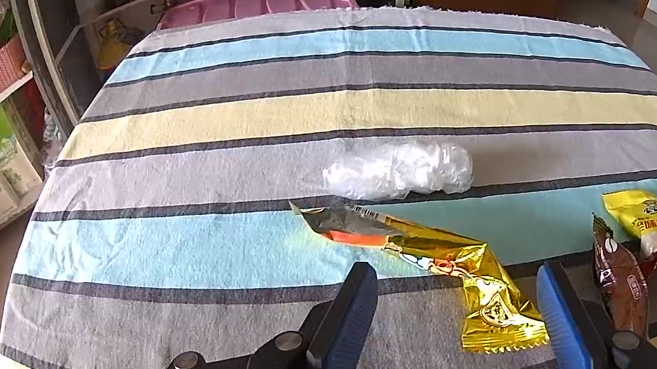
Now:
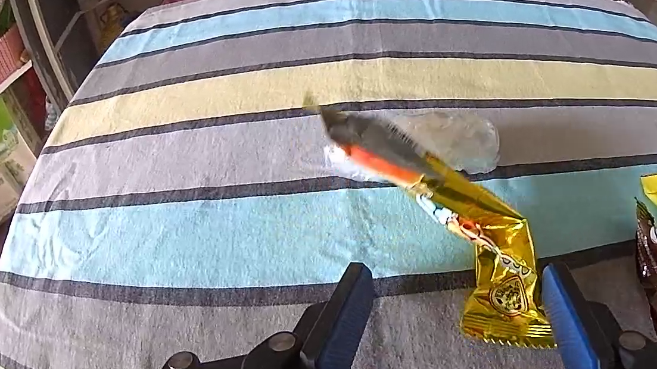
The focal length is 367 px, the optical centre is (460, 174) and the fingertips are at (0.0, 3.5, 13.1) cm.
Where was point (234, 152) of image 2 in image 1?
[243, 172]
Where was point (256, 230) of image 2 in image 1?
[264, 239]
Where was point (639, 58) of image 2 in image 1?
[612, 83]
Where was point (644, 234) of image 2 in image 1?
[600, 245]
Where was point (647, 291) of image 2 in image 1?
[603, 294]
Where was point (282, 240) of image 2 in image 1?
[287, 248]
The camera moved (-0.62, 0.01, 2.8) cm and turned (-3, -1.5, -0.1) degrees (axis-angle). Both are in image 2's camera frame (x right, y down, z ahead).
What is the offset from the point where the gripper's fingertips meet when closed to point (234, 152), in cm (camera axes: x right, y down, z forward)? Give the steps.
In image 1: (243, 172)
Lens distortion: significant, but it mostly cancels in the depth
Corrected for the turn = (243, 172) rotated by (3, 1.5, 0.1) degrees = (255, 153)
Shift in x = 255 − 234 = 21 px
Pixels from centre = 255 − 460 = -205 px
Depth = (focal length × move right − pixels from centre × move ahead) / shift = (367 × (-0.62) − (-205) × 2.8) / 21 = (-227.54 − (-574)) / 21 = 346.46 / 21 = 16.5 cm
Right of the camera ≈ -11.7 cm
Down from the camera ≈ -1.2 cm
Offset = (right, down, depth) − fingertips = (-11.7, -1.2, 16.5) − (0.0, 3.5, 13.1) = (-11.7, -4.7, 3.4) cm
Would closing now pinch that exact spot? no
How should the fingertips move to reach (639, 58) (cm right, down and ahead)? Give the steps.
In image 1: (612, 83)
Lens distortion: too large to triangulate
Depth by eye ≈ 29.0 cm
Right of the camera ≈ 16.2 cm
Down from the camera ≈ -10.5 cm
Offset = (right, down, depth) − fingertips = (16.2, -10.5, 29.0) − (0.0, 3.5, 13.1) = (16.2, -14.0, 15.9) cm
Would closing now pinch that exact spot? no
